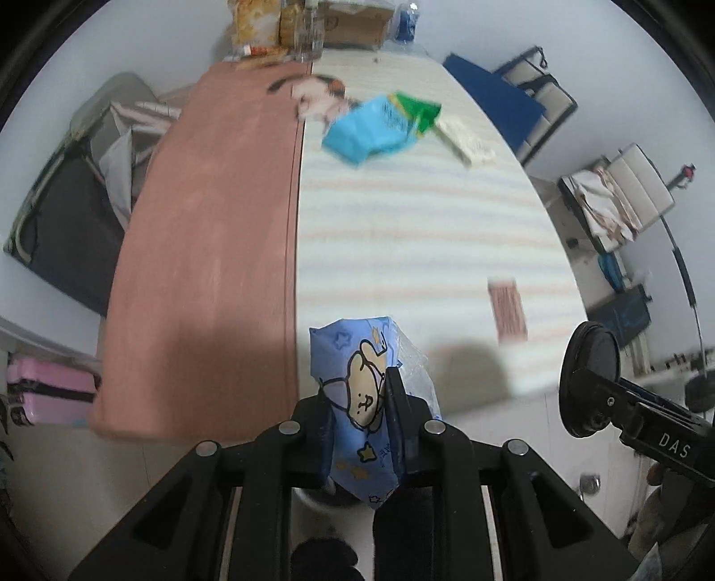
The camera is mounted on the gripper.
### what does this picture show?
a black gripper is in front of a table with a brown and striped covering and a few small items on it.

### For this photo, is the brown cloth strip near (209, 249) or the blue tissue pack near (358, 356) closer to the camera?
The blue tissue pack.

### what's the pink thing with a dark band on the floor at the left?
it looks like a pink suitcase or case.

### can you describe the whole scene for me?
it's a wide fisheye view of a room with a long table in the middle, and chairs and bags around it. the table surface is brown on one side and pale with stripes on the other, with packets and containers toward the far end. black gripper parts fill the bottom of the view.

